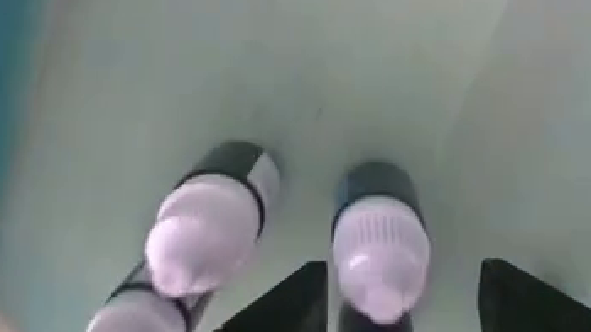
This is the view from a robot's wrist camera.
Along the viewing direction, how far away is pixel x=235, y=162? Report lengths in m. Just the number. 0.128
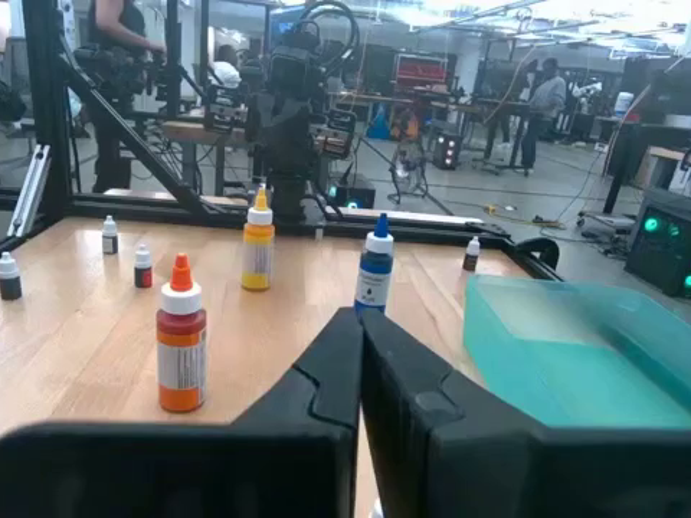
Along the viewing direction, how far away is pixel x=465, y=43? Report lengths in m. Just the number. 4.494
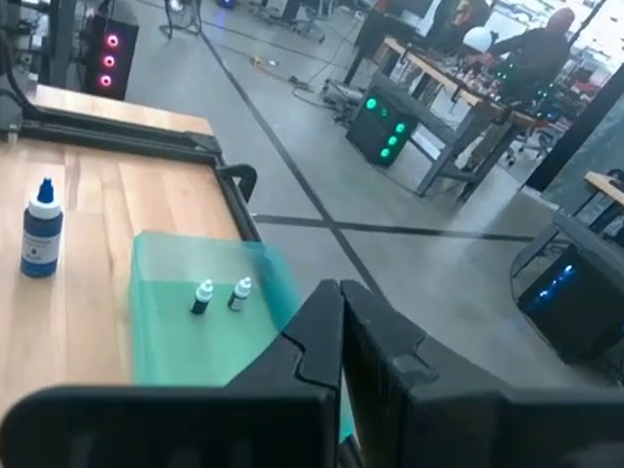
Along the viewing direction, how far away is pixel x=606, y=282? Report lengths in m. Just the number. 2.432
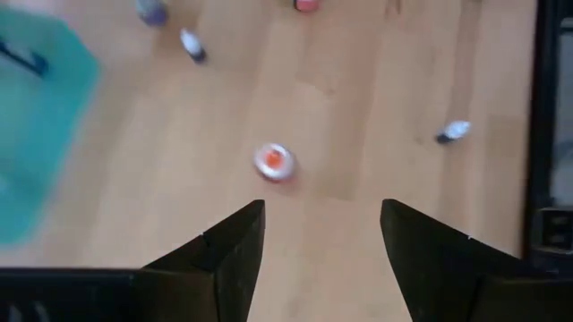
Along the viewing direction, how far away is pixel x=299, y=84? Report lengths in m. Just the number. 0.360
